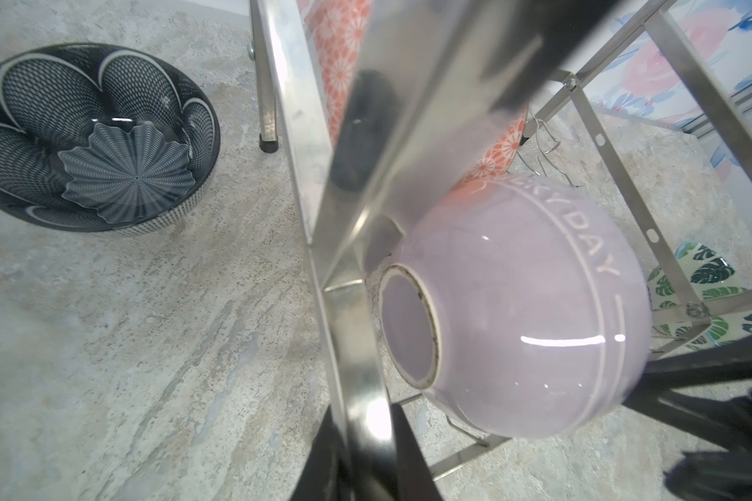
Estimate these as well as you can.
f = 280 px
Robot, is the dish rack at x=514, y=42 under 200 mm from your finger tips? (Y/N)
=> Y
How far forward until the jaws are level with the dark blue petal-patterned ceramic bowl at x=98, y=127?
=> 144 mm
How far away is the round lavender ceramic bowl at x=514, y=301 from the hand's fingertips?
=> 64 mm
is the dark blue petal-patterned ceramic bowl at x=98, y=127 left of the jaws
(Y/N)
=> Y
